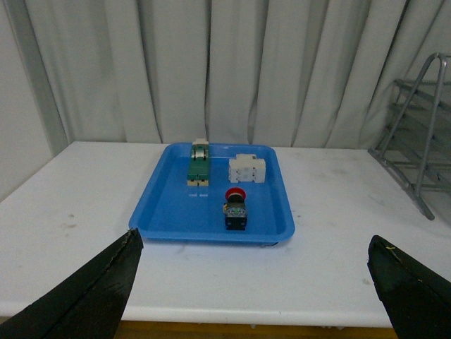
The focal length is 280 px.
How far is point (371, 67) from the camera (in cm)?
62.5
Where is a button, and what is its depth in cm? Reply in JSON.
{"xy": [235, 207], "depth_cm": 47.8}
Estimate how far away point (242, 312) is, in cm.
35.2
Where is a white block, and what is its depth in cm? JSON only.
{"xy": [246, 169], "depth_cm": 59.1}
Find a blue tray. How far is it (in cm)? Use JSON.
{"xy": [173, 215], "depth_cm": 50.9}
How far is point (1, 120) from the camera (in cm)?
54.3
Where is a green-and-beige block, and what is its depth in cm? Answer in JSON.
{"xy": [199, 166], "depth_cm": 60.4}
